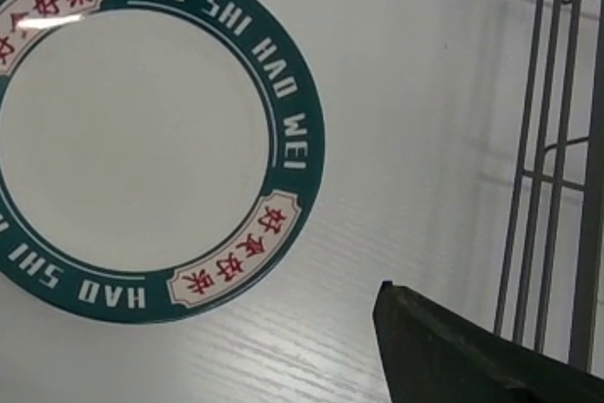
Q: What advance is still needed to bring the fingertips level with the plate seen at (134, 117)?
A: approx. 166 millimeters
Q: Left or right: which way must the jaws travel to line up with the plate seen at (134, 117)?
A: left
